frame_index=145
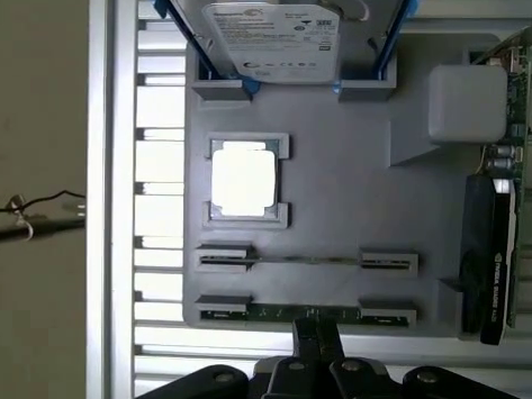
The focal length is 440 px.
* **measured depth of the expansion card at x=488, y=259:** 22.7 centimetres.
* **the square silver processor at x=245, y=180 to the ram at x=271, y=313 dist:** 9.1 centimetres.
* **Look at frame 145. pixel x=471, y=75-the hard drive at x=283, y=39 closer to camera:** Pixel x=471, y=75.
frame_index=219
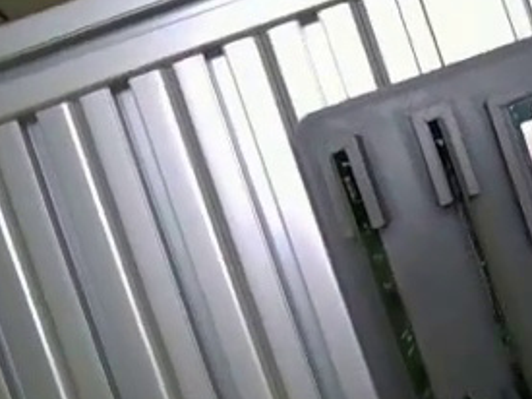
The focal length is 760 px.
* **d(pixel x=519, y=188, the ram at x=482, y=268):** 3.3 centimetres.
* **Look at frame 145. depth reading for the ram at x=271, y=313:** 29.5 centimetres.
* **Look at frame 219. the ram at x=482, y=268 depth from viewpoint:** 27.8 centimetres.
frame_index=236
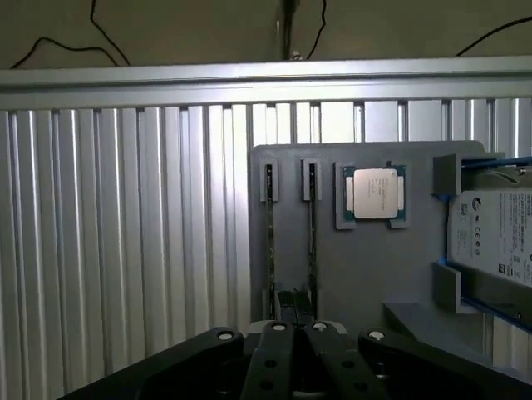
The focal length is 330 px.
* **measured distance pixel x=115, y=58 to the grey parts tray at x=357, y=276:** 115.6 centimetres.
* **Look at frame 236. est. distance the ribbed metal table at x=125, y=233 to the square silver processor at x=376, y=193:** 22.6 centimetres.
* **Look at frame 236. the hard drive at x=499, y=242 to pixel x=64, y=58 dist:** 134.6 centimetres.
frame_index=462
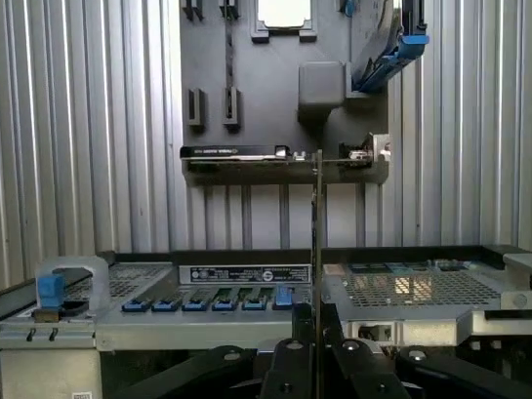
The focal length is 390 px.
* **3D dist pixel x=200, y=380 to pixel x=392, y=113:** 35.0 centimetres.
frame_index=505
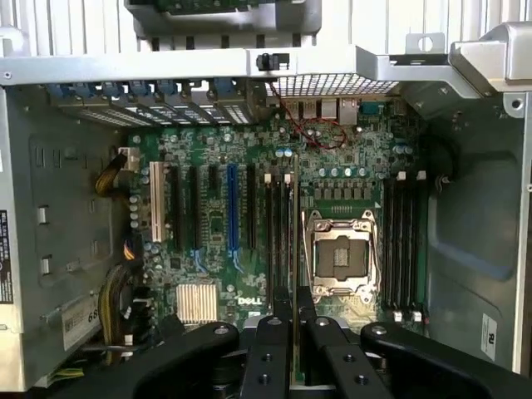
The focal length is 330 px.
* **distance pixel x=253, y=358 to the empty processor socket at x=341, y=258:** 27.9 centimetres.
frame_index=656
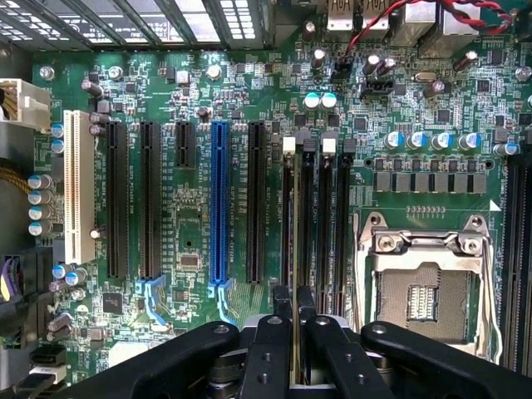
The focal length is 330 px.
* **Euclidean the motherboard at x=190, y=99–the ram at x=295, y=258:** 10.9 centimetres.
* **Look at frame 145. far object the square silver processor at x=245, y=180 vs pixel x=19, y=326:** Pixel x=19, y=326.
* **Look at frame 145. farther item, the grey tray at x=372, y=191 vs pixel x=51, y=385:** Pixel x=51, y=385.
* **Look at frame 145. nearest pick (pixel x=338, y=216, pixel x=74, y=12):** Pixel x=338, y=216.
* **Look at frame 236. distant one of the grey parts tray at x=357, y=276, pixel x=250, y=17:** Pixel x=250, y=17.
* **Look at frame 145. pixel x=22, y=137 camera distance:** 117.3 centimetres.
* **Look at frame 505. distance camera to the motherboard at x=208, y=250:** 36.1 centimetres.
